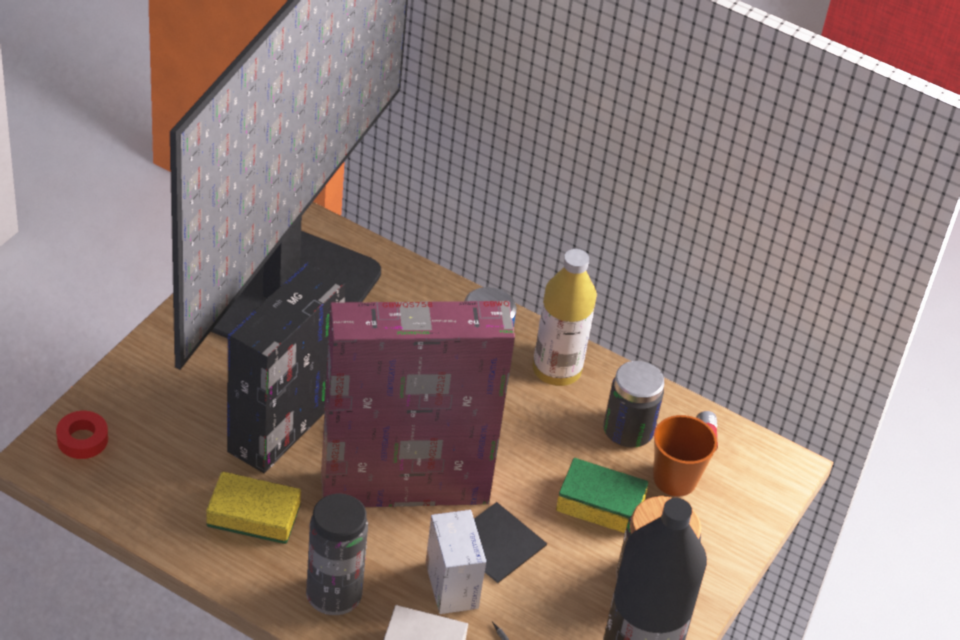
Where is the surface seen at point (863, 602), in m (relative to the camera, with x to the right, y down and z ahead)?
(0.628, 0.463, 3.315)

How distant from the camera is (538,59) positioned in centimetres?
264.3

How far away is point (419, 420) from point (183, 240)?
1.119ft

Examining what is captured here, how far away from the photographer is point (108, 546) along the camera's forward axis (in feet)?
7.770

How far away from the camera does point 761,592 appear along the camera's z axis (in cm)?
304.6

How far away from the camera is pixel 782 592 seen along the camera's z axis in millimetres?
3020

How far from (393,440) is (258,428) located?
0.562 ft

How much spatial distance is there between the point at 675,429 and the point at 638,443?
6.0cm

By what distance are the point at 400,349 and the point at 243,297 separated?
0.467 metres

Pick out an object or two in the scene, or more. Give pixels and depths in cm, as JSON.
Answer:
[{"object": "jar", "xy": [336, 554], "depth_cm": 222.7}, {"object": "tile", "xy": [505, 541], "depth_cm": 240.7}]

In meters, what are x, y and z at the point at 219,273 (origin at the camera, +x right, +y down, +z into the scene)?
(-0.305, -0.054, 2.367)

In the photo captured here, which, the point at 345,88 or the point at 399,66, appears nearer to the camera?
the point at 345,88

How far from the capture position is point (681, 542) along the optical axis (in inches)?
81.92

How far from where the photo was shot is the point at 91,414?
246.5 cm

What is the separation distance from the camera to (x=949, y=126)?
2358 mm

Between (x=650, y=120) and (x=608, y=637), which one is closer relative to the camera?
(x=608, y=637)

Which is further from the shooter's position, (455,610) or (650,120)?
(650,120)

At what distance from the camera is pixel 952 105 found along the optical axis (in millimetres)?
2338
